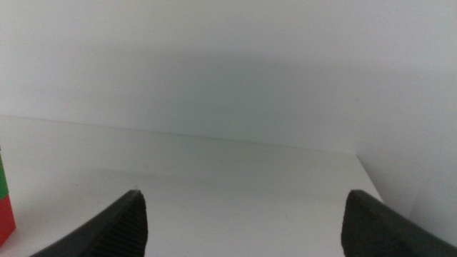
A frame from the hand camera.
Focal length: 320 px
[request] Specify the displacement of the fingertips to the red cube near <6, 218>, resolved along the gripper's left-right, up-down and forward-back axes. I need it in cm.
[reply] Left 25.3 centimetres, down 14.7 centimetres, forward 19.8 centimetres
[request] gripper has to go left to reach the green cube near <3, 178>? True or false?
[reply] True
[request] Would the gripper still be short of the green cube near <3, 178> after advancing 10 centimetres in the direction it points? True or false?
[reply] True
